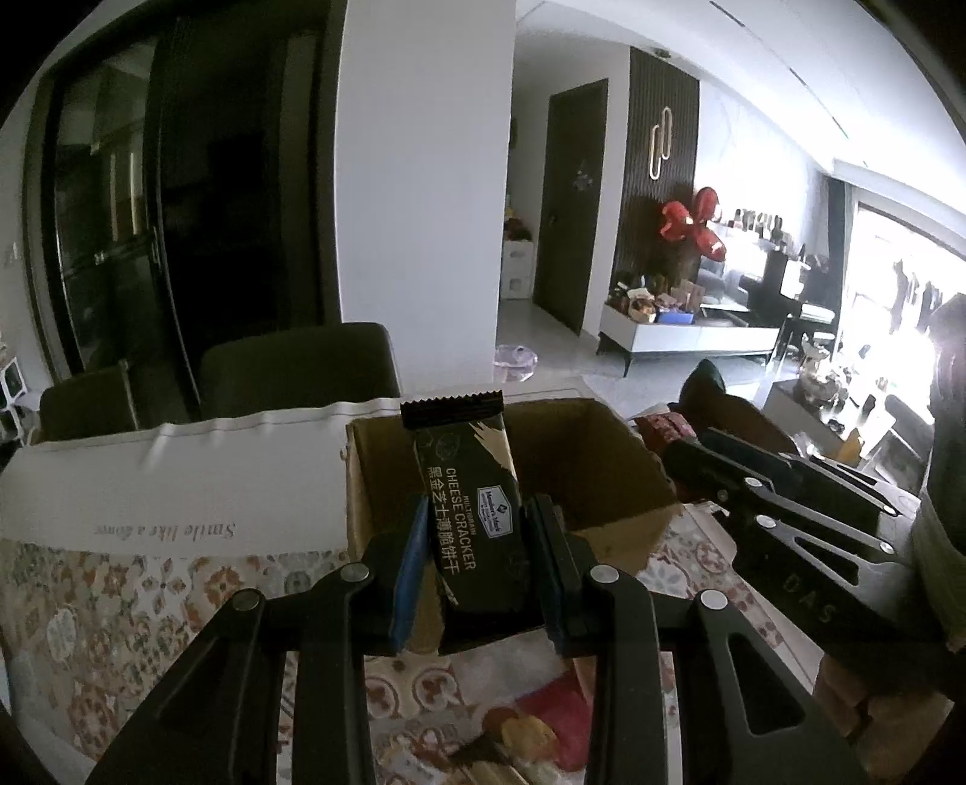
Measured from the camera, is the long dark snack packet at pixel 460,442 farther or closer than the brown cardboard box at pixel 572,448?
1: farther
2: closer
2
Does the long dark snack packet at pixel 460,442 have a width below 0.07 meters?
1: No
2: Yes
2
